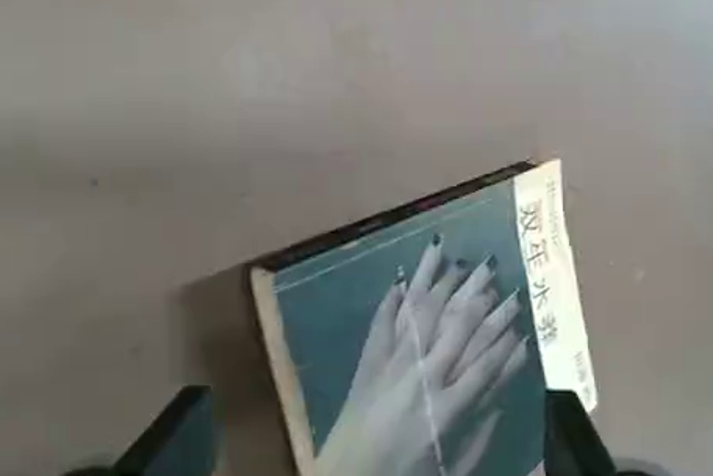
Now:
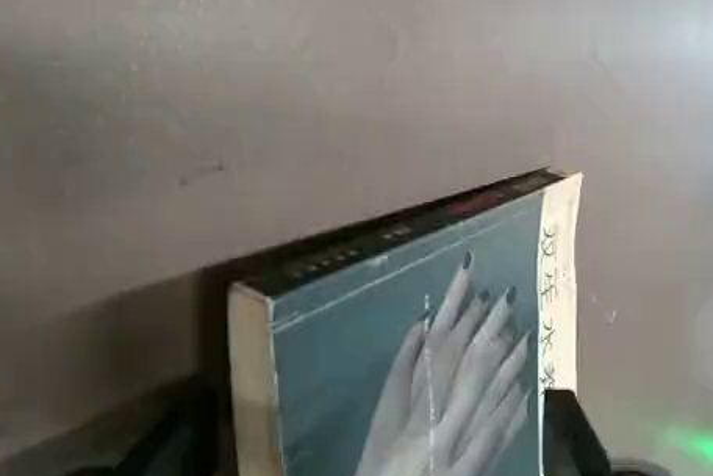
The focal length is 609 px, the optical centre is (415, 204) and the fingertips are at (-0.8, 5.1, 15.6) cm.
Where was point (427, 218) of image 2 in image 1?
[400, 212]
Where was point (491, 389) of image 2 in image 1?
[480, 332]
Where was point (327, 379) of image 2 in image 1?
[322, 322]
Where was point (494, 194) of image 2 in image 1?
[466, 188]
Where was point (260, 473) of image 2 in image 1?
[286, 385]
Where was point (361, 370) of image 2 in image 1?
[349, 315]
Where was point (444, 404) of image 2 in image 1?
[430, 342]
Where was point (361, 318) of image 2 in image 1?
[344, 282]
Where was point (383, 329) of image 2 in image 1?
[364, 289]
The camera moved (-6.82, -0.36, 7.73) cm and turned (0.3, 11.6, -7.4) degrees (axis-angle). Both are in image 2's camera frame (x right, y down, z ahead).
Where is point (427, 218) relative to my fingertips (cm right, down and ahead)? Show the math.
In image 1: (400, 212)
Lens distortion: small
Without the rotation = (400, 212) rotated by (-0.3, -11.6, 7.4) degrees = (273, 205)
Disparity in x = 273 − 427 = -154 px
Pixels from centre = 273 − 415 = -142 px
Depth = (focal length × move right − pixels from centre × move ahead) / disparity = (609 × (-6.82) − (-142) × 7.73) / (-154) = (-4153.38 − (-1097.66)) / (-154) = -3055.72 / (-154) = 19.8 cm
Right of the camera = (x − centre x) × depth / focal length = (427 − 415) × 19.8 / 609 = 0.4 cm
Down from the camera = (y − centre y) × depth / focal length = (218 − 204) × 19.8 / 609 = 0.5 cm
Offset = (right, down, depth) − fingertips = (0.4, 0.5, 19.8) − (-0.8, 5.1, 15.6) = (1.2, -4.6, 4.2) cm
Between the fingers? no
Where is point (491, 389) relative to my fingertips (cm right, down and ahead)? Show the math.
In image 1: (480, 332)
Lens distortion: small
Without the rotation = (480, 332) rotated by (-0.3, -11.6, 7.4) degrees = (339, 335)
Disparity in x = 339 − 491 = -152 px
Pixels from centre = 339 − 415 = -76 px
Depth = (focal length × move right − pixels from centre × move ahead) / disparity = (609 × (-6.82) − (-76) × 7.73) / (-152) = (-4153.38 − (-587.48)) / (-152) = -3565.9 / (-152) = 23.5 cm
Right of the camera = (x − centre x) × depth / focal length = (491 − 415) × 23.5 / 609 = 2.9 cm
Down from the camera = (y − centre y) × depth / focal length = (389 − 204) × 23.5 / 609 = 7.1 cm
Offset = (right, down, depth) − fingertips = (2.9, 7.1, 23.5) − (-0.8, 5.1, 15.6) = (3.7, 2.0, 7.9) cm
Between the fingers? no
